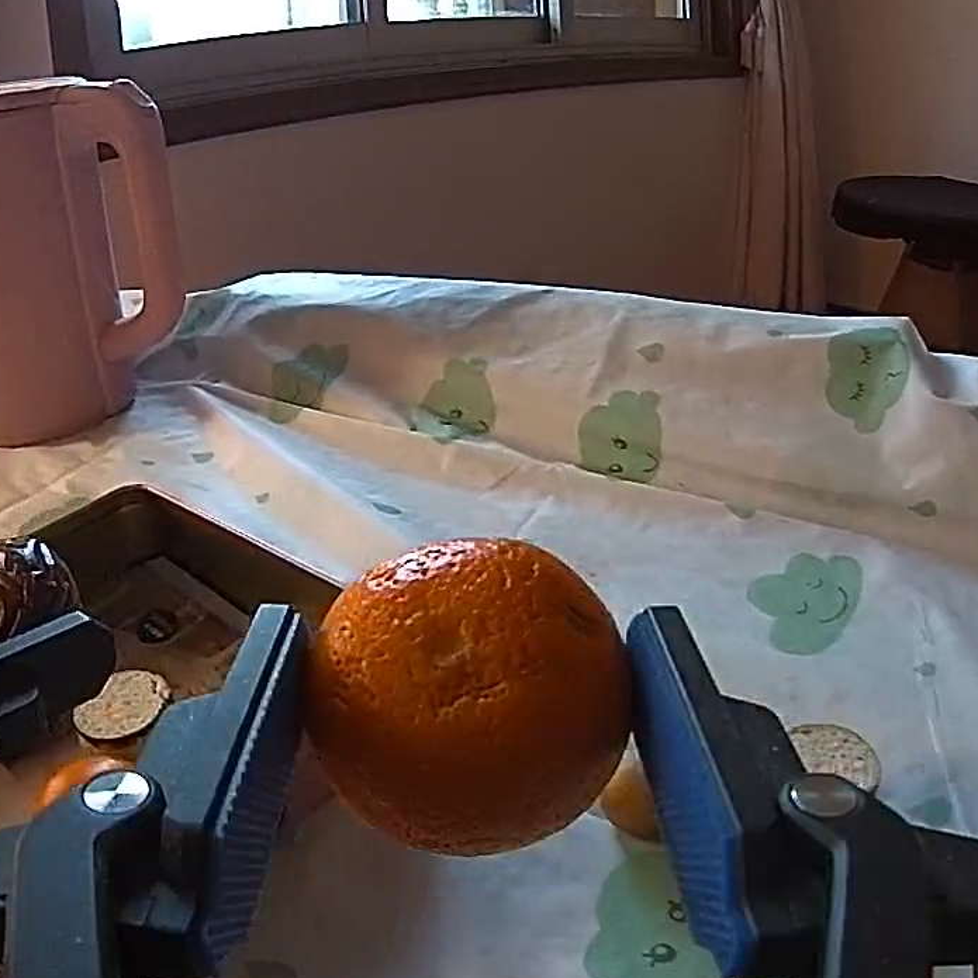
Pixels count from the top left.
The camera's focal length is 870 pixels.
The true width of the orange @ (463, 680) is 0.042 metres.
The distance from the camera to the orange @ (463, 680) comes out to 0.102 metres.
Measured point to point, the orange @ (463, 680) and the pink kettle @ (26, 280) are 0.454 metres apart.
